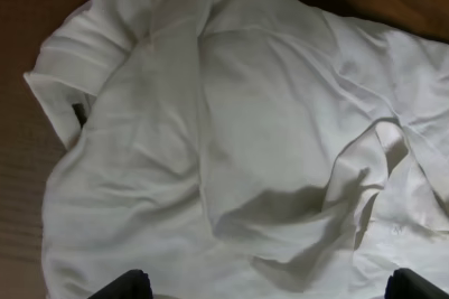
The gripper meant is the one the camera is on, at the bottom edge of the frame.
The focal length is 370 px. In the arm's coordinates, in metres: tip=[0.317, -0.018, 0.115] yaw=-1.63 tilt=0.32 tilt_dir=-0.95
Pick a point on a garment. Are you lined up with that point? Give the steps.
Garment: at (308, 153)
Spot straight below the gripper: (219, 178)
Error right in the image ≈ 0.047 m
Error up in the image ≈ 0.011 m
Image right, in the arm's axes = (cos(yaw), sin(yaw)) = (cos(-1.63), sin(-1.63)) = (-0.059, -0.998)
Image up, in the arm's axes = (-sin(yaw), cos(yaw)) = (0.998, -0.059)
Move = error right * image right + error up * image up = 0.047 * (-0.059, -0.998) + 0.011 * (0.998, -0.059) = (0.008, -0.048) m
Target = tip + move = (0.317, -0.018) + (0.008, -0.048) = (0.325, -0.066) m
Length of the move = sqrt(0.008^2 + (-0.048)^2) = 0.049 m
Lined up (within 0.02 m)? 0.049 >= 0.02, so no
